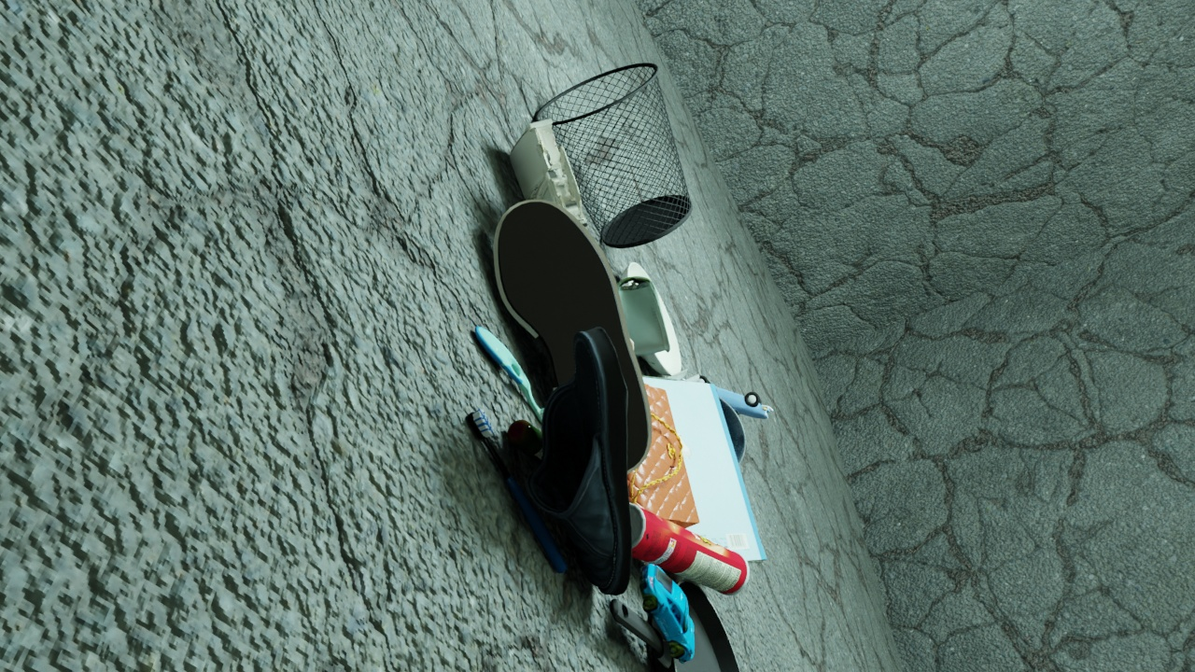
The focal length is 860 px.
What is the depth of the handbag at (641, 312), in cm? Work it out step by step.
Edges: (635, 277), (653, 354)
True size parallel to the image plane: about 10.4 cm
Size in pixels = sqrt((653 - 635)^2 + (354 - 277)^2) = 79 px
Depth = focal length * true size / size in pixels = 860 * 10.4 / 79 = 113.2 cm
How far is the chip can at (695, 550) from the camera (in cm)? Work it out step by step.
Edges: (630, 525), (746, 581)
True size parallel to the image plane: about 14.2 cm
Size in pixels = sqrt((746 - 630)^2 + (581 - 525)^2) = 129 px
Depth = focal length * true size / size in pixels = 860 * 14.2 / 129 = 94.7 cm
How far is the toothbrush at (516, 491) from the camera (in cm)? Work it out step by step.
Edges: (471, 411), (565, 571)
True size parallel to the image plane: about 15.8 cm
Size in pixels = sqrt((565 - 471)^2 + (571 - 411)^2) = 186 px
Depth = focal length * true size / size in pixels = 860 * 15.8 / 186 = 73.1 cm
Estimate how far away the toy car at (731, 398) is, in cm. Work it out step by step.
Edges: (698, 377), (773, 410)
True size parallel to the image plane: about 13.1 cm
Size in pixels = sqrt((773 - 698)^2 + (410 - 377)^2) = 82 px
Depth = focal length * true size / size in pixels = 860 * 13.1 / 82 = 137.4 cm
